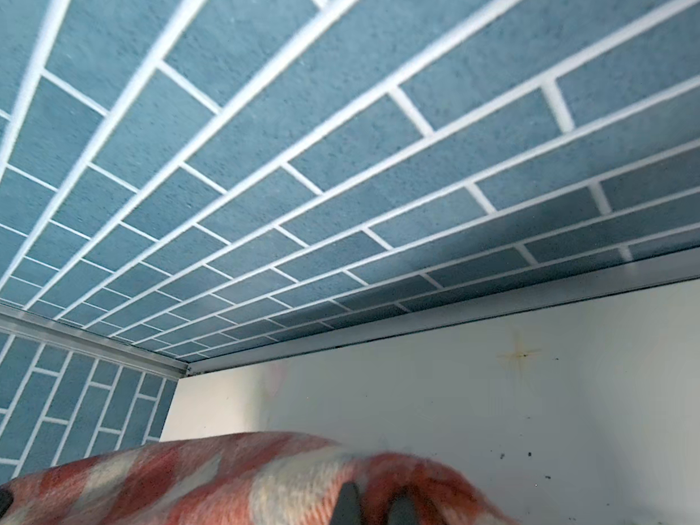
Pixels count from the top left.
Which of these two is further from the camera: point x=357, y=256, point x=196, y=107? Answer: point x=357, y=256
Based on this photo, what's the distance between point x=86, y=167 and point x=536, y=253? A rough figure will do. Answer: 35 centimetres
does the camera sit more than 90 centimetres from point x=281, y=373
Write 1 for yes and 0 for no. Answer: 0
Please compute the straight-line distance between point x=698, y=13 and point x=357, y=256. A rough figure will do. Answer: 25 centimetres
